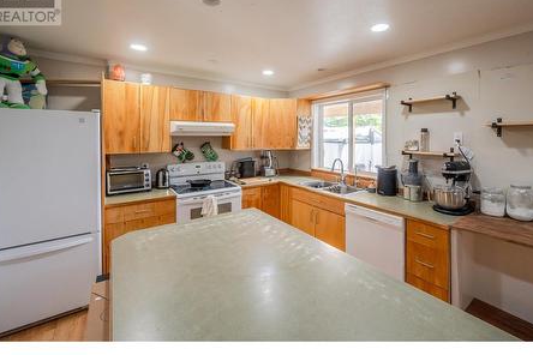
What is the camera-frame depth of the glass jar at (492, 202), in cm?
193.4
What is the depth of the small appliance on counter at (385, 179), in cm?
261.1
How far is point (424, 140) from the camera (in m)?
2.44
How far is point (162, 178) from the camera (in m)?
2.96
